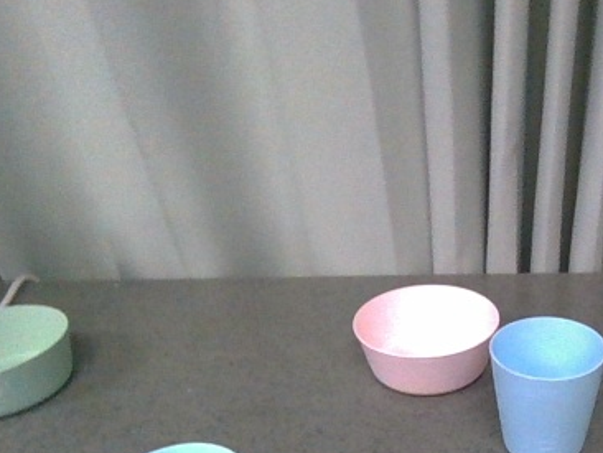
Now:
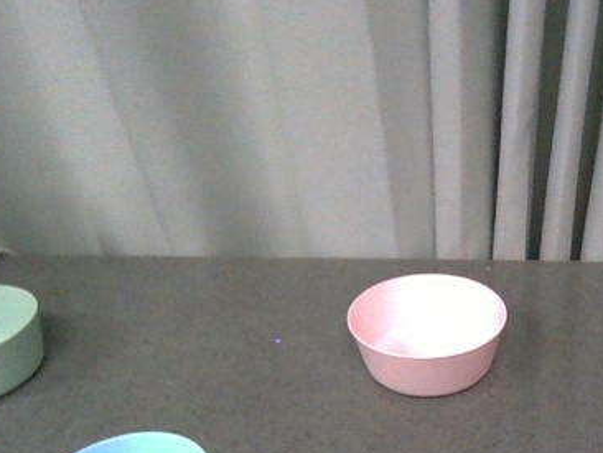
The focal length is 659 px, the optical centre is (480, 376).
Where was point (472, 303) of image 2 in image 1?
[467, 309]
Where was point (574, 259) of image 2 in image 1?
[562, 271]
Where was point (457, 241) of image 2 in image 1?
[452, 257]
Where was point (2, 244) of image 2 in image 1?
[27, 272]
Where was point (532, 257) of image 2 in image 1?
[523, 271]
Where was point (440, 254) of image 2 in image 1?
[437, 270]
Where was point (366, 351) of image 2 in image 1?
[371, 355]
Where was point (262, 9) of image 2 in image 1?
[270, 49]
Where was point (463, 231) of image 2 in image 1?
[458, 248]
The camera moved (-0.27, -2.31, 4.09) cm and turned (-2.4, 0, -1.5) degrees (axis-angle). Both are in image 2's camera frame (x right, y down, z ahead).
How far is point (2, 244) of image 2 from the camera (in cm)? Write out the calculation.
Match in image 1: (27, 272)
Lens distortion: too large to triangulate
Estimated depth ≈ 69.3 cm
